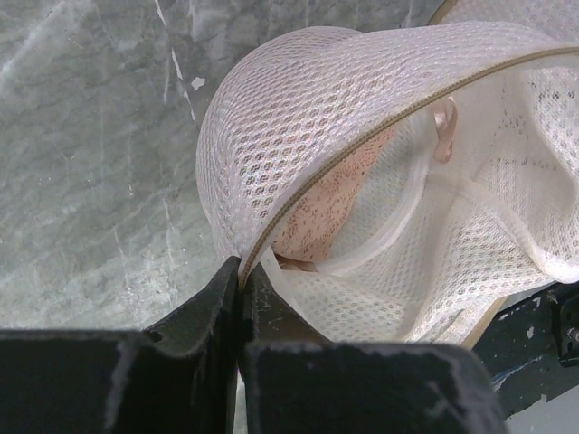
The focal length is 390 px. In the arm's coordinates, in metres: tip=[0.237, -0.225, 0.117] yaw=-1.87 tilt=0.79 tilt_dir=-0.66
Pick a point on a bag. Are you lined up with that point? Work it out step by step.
Bag: at (422, 154)
Spot straight below the gripper: (196, 221)
Gap right in the image ≈ 0.129 m
Gap up in the image ≈ 0.043 m
Image right, in the arm's axes = (cos(yaw), sin(yaw)) = (cos(-1.87), sin(-1.87)) = (-0.295, -0.956)
Image up, in the arm's axes = (-sin(yaw), cos(yaw)) = (0.956, -0.295)
Move = gap right * image right + gap up * image up = 0.129 * (-0.295, -0.956) + 0.043 * (0.956, -0.295) = (0.003, -0.136) m
New position = tip + move = (0.237, -0.225) + (0.003, -0.136) = (0.240, -0.361) m
Length of the move = sqrt(0.003^2 + (-0.136)^2) = 0.136 m
Lined up (within 0.02 m)? 0.136 >= 0.02, so no
